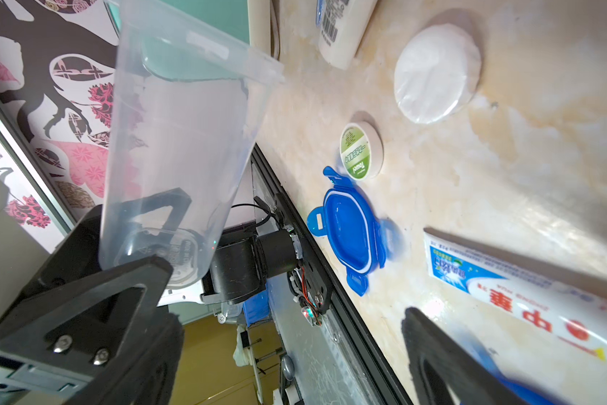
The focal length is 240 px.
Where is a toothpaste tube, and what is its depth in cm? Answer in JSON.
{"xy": [558, 307], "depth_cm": 9.3}
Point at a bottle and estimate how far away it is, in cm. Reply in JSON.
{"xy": [349, 0], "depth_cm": 15.0}
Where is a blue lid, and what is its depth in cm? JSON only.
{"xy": [344, 221], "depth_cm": 26.0}
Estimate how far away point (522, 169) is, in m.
0.107
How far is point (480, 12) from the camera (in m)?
0.110
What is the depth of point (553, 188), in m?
0.099
